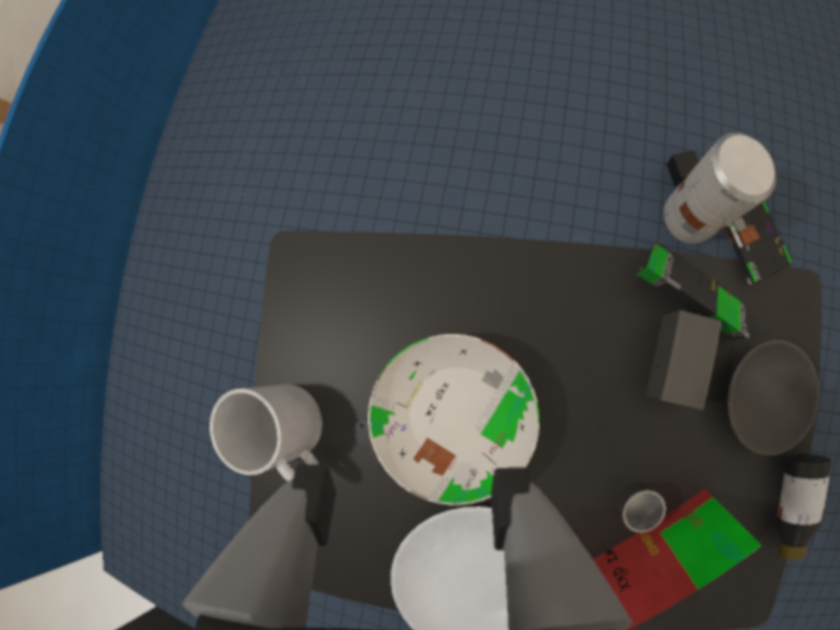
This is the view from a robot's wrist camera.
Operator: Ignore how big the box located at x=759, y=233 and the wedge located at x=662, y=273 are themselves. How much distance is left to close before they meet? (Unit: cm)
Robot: Approx. 1.7 centimeters
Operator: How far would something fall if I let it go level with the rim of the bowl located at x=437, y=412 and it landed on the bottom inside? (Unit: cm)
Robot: Approx. 3.6 centimeters
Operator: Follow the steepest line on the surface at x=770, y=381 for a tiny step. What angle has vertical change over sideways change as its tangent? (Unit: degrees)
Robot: Approx. 0°
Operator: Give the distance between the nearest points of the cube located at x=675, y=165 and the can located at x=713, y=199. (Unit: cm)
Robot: Approx. 0.6 centimeters
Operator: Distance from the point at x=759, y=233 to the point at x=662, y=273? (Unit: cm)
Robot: Approx. 12.4 centimeters
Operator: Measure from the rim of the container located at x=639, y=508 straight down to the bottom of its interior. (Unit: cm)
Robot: Approx. 3.2 centimeters
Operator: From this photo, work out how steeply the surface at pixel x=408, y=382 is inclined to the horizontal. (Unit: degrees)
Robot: Approx. 46°
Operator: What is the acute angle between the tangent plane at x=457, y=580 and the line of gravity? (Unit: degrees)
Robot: Approx. 90°
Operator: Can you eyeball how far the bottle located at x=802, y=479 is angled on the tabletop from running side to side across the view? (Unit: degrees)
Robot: Approx. 87°
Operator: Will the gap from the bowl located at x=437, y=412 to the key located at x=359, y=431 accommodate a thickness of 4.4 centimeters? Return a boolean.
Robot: False
